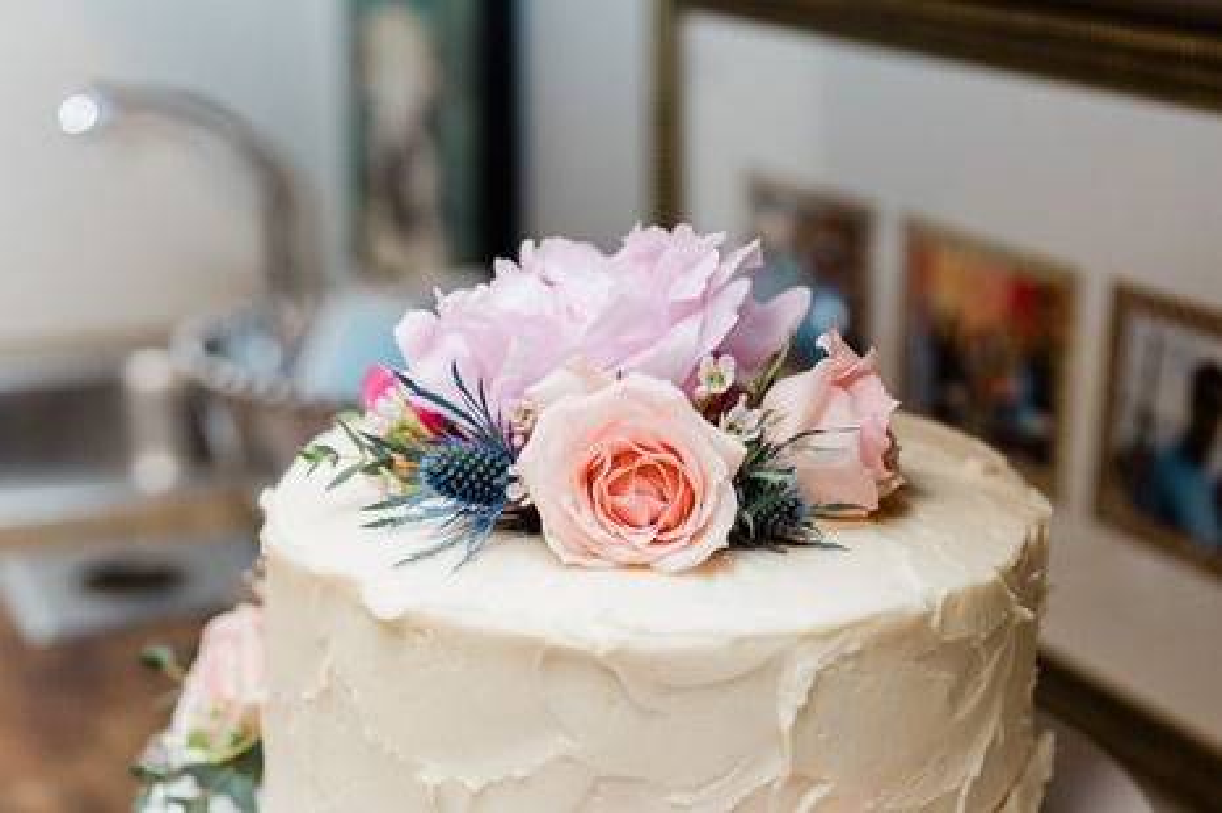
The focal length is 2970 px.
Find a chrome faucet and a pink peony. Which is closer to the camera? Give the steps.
Chrome faucet: pixel (224, 129), depth ≈ 171.8 cm
Pink peony: pixel (601, 316), depth ≈ 77.8 cm
Comparison: 77.8 < 171.8
Closer: pink peony
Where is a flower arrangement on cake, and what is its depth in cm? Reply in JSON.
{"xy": [617, 410], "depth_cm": 76.2}
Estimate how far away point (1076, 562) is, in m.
1.08
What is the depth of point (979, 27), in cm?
110.0
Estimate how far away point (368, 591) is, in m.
0.77
